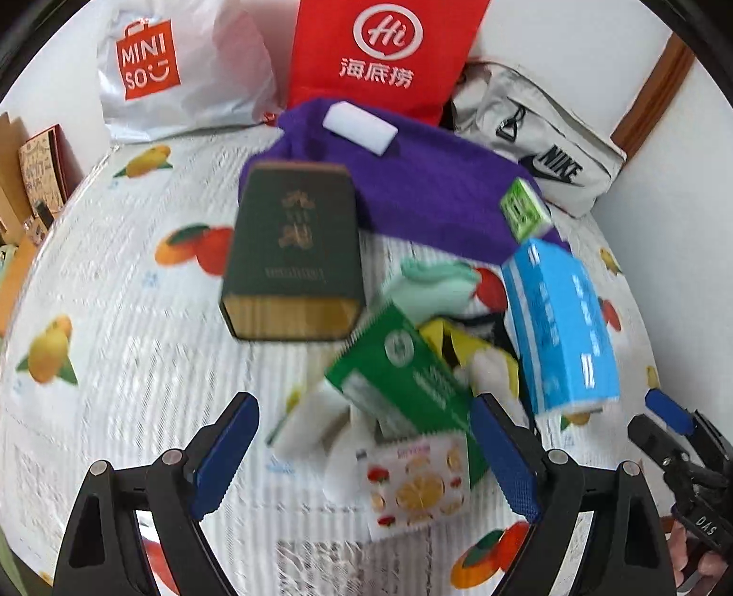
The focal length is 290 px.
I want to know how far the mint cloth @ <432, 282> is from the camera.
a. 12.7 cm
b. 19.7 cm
b.
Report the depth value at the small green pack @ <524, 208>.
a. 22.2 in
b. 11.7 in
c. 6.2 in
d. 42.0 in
b.
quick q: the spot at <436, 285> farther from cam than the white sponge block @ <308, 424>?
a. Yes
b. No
a.
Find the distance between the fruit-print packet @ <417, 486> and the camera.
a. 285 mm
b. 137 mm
b.
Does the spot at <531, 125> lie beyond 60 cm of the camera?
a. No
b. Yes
a.
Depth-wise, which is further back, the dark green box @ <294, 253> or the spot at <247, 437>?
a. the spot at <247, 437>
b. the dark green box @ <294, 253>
b.
